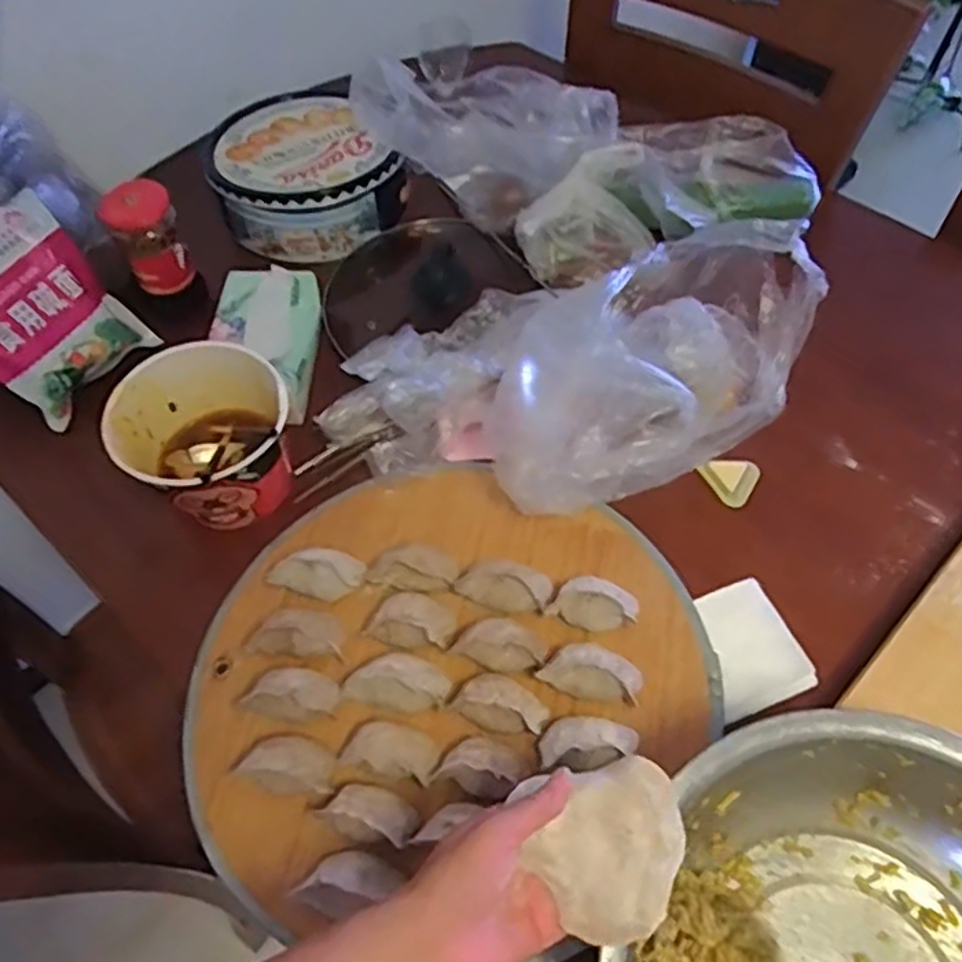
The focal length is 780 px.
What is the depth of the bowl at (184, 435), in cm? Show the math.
Endpoints: (100, 419), (288, 419)
True size ~ 16.4 cm
Size in pixels = 288 - 100 = 188 px
Depth = focal length * true size / size in pixels = 780 * 16.4 / 188 = 68.0 cm
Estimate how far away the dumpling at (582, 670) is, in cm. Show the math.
Endpoints: (544, 664), (636, 701)
True size ~ 7.5 cm
Size in pixels = sqrt((636 - 544)**2 + (701 - 664)**2) = 99 px
Depth = focal length * true size / size in pixels = 780 * 7.5 / 99 = 59.1 cm
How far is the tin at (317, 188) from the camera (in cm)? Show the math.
Endpoints: (205, 175), (406, 175)
True size ~ 22.8 cm
Size in pixels = 406 - 205 = 201 px
Depth = focal length * true size / size in pixels = 780 * 22.8 / 201 = 88.5 cm
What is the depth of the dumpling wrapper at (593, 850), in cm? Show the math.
Endpoints: (626, 756), (626, 945)
True size ~ 10.3 cm
Size in pixels = 945 - 756 = 189 px
Depth = focal length * true size / size in pixels = 780 * 10.3 / 189 = 42.5 cm
